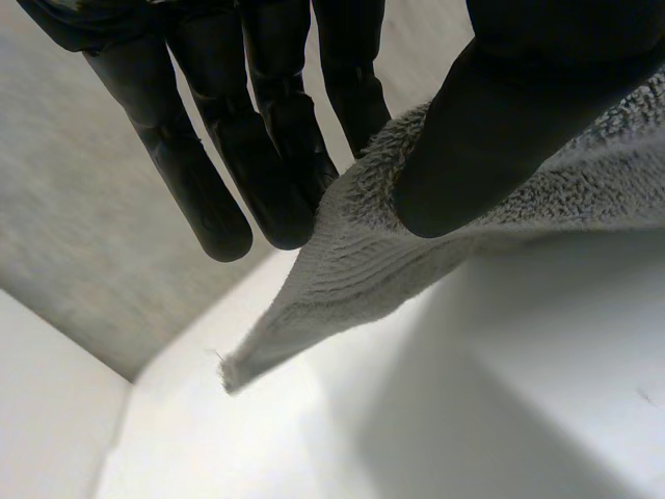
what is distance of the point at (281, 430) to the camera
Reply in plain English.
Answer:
The distance between the lens and the point at (281, 430) is 12.3in.
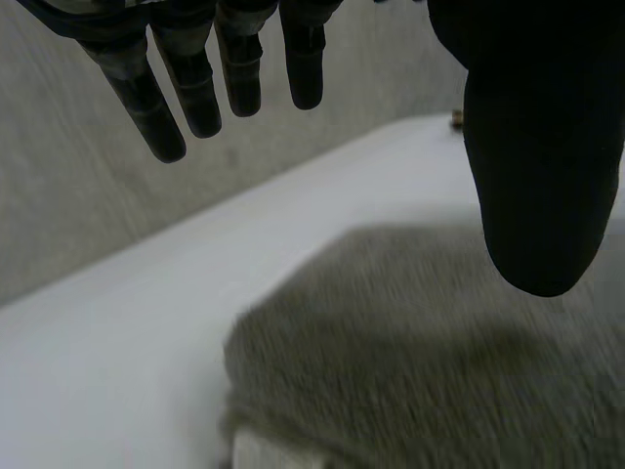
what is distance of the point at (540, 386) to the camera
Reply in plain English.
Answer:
The distance between the lens and the point at (540, 386) is 7.0in.
